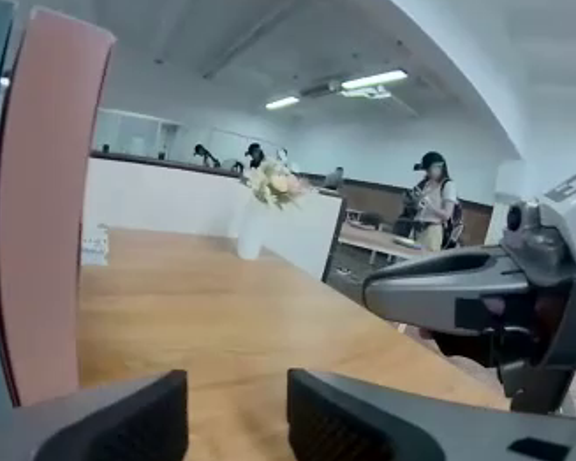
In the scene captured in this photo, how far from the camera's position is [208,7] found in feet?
10.597

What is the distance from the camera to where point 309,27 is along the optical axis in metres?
3.420

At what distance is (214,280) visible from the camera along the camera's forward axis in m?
0.551

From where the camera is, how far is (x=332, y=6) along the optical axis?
2.847m

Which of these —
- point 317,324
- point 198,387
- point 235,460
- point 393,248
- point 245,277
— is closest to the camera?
point 235,460

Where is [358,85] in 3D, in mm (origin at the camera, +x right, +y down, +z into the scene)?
(1199, -2343, 4062)

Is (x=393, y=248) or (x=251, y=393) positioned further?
(x=393, y=248)

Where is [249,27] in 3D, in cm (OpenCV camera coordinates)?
(-50.8, -334.5, 372.8)

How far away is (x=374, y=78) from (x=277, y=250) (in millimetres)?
3780

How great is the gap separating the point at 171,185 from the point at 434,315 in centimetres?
85.0

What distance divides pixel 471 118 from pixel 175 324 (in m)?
5.408

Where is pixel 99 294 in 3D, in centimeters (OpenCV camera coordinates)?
(-30.6, 10.7, 35.9)

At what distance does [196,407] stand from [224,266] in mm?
447

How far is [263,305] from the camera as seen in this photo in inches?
19.59

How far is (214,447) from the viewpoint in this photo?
18.6 centimetres

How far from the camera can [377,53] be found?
3758mm

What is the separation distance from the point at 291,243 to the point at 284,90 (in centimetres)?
594.5

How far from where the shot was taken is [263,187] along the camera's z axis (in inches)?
27.43

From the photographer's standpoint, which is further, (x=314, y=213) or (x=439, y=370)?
(x=314, y=213)

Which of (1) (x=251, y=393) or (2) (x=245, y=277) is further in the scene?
(2) (x=245, y=277)

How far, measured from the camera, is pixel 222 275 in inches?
23.46

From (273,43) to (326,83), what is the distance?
1176 mm

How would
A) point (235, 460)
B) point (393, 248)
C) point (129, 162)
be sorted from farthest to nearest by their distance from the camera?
1. point (393, 248)
2. point (129, 162)
3. point (235, 460)
